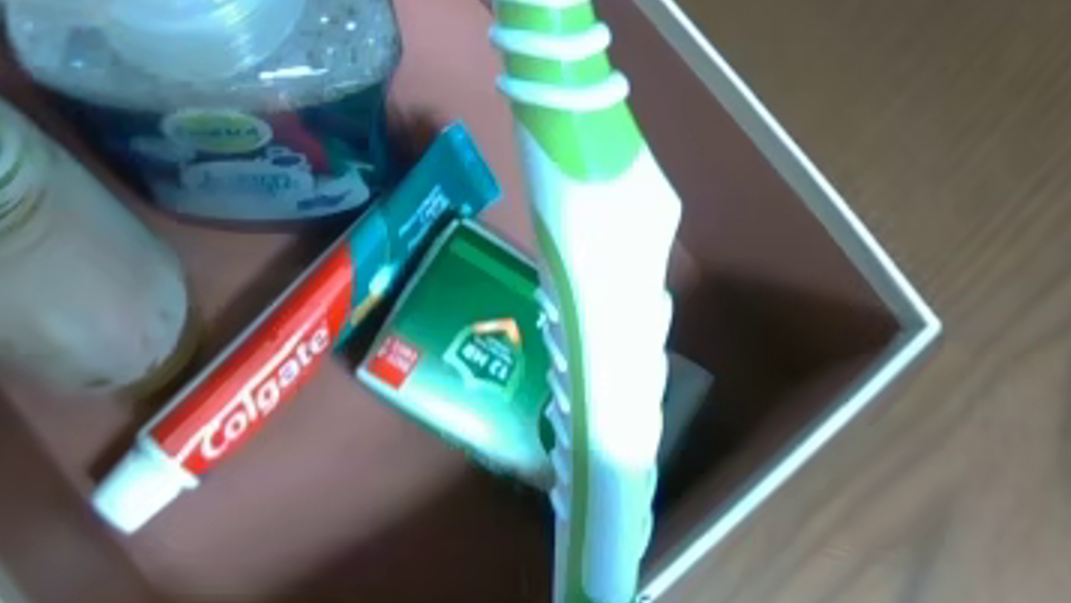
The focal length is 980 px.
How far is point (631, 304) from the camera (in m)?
0.081
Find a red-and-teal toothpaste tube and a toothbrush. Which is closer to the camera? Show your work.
Red-and-teal toothpaste tube: pixel (211, 421), depth ~ 26.2 cm
Toothbrush: pixel (598, 184), depth ~ 7.7 cm
Depths: 7.7 < 26.2
Answer: toothbrush
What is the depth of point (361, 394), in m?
0.289
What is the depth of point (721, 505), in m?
0.220
